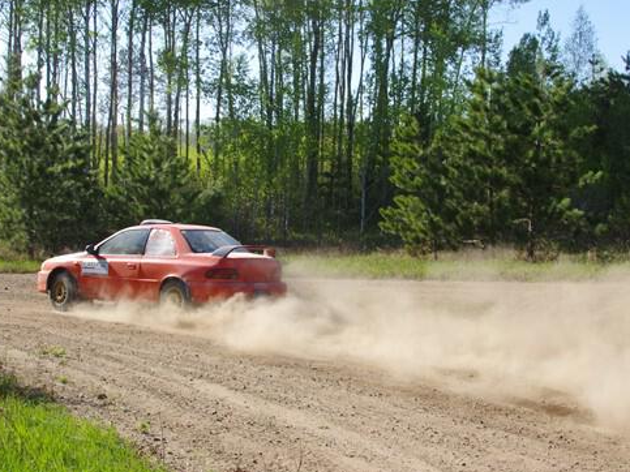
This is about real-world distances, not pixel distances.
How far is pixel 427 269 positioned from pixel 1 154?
1548 centimetres

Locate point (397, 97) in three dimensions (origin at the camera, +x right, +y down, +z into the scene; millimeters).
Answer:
(5048, -8541, 45063)

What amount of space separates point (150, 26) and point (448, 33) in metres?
17.2

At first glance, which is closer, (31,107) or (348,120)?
(31,107)

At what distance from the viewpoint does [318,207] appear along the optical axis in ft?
145

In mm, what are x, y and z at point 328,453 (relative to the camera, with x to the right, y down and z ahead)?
(111, 1826, 6289)

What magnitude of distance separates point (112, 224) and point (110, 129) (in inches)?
485

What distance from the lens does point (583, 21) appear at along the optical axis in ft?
188

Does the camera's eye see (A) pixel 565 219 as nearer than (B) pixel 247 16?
Yes

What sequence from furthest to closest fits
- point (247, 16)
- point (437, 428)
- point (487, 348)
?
point (247, 16) > point (487, 348) > point (437, 428)

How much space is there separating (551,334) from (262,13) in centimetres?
3525

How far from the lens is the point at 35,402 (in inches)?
305

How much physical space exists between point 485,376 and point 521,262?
55.0 feet

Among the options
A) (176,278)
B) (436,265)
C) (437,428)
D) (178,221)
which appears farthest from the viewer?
(178,221)

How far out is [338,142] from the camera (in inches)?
1842

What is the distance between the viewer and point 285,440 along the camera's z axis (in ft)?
21.8

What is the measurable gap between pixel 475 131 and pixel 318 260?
7.78 m

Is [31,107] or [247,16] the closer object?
[31,107]

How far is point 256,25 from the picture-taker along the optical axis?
4132 centimetres

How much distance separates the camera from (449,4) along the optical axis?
4334cm

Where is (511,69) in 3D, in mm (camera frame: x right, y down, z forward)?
(12545, -10599, 46544)

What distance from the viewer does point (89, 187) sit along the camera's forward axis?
92.7ft

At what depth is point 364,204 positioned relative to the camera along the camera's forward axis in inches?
1698
